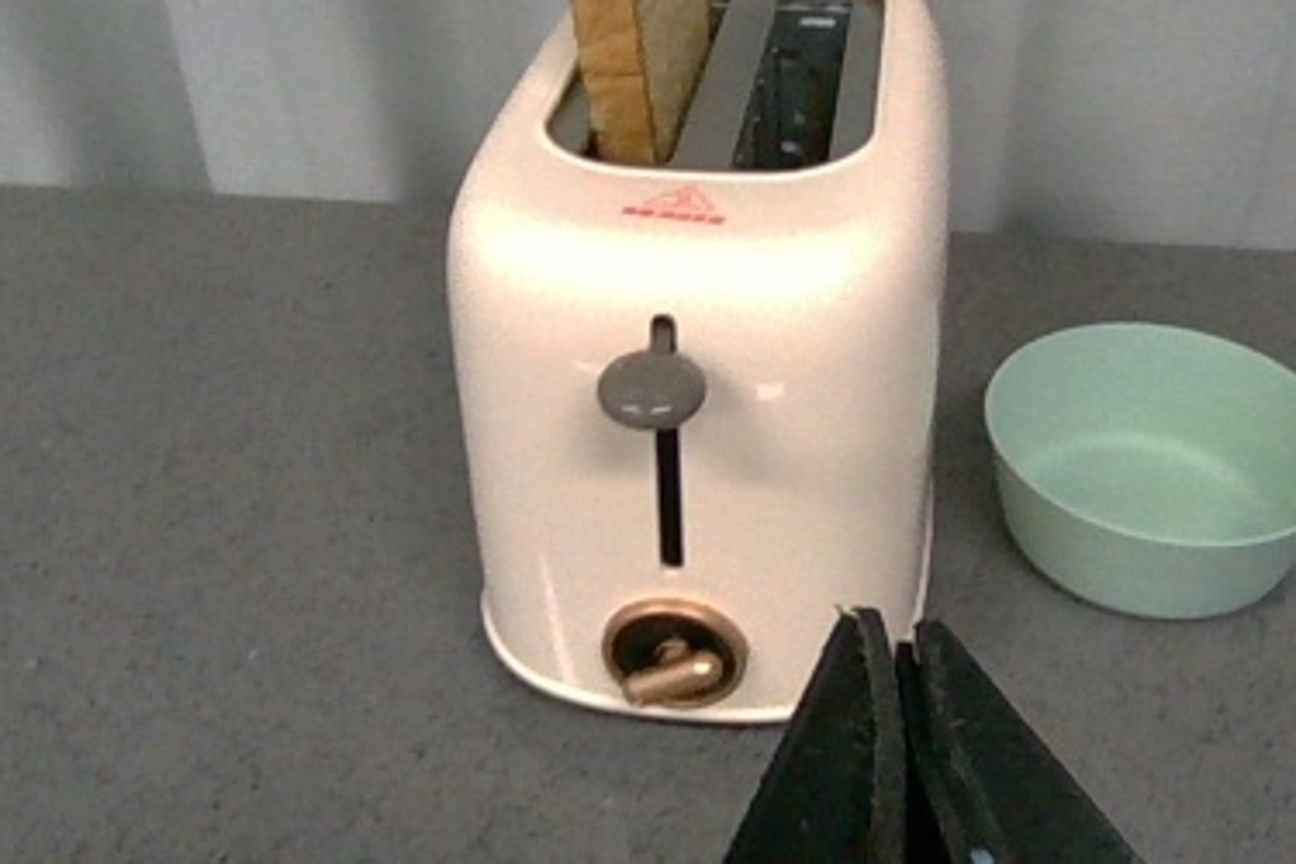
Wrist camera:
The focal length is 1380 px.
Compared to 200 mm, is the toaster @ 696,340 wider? no
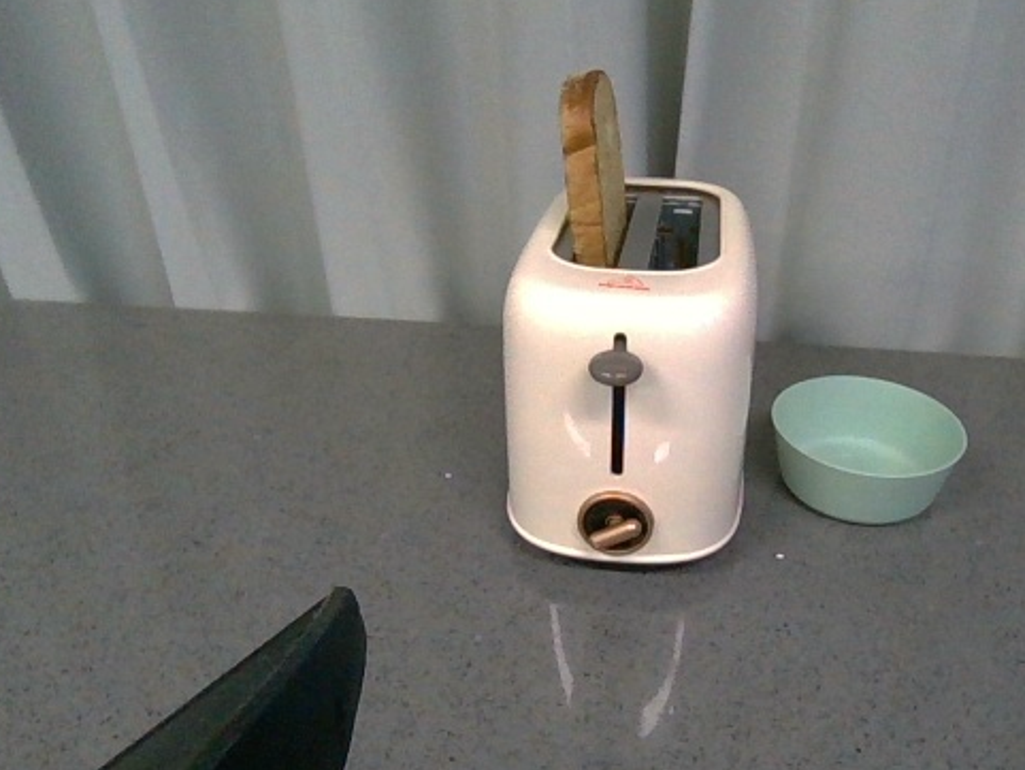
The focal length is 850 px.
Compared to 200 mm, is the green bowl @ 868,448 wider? no
